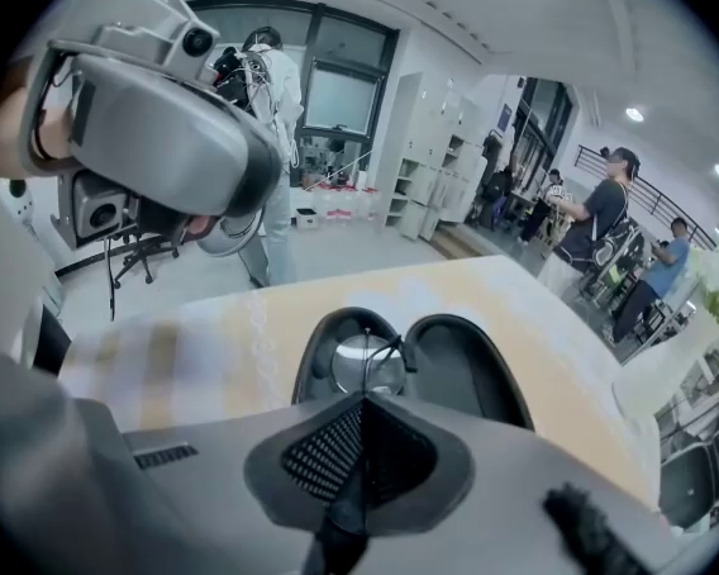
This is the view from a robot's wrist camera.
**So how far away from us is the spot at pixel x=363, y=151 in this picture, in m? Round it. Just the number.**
2.2

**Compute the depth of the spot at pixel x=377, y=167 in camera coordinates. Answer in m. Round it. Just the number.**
2.1

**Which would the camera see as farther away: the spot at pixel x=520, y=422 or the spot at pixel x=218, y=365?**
spot at pixel x=218, y=365

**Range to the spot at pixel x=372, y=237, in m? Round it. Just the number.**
2.2

